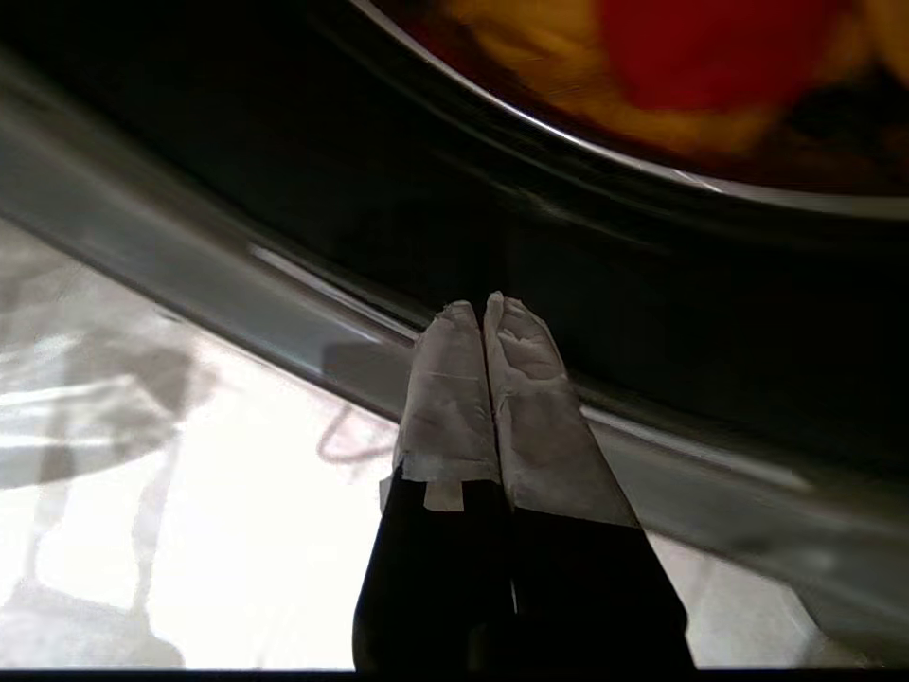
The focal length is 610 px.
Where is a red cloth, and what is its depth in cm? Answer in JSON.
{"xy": [704, 53], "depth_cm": 25.9}
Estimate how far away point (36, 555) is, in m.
0.54
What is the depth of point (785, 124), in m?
0.29
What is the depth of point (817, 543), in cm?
23.9
